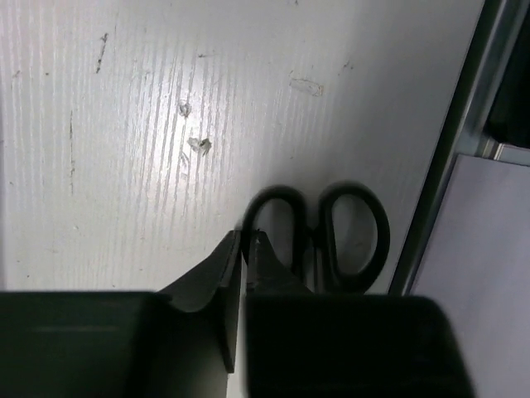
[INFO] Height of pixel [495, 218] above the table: 0.0 centimetres
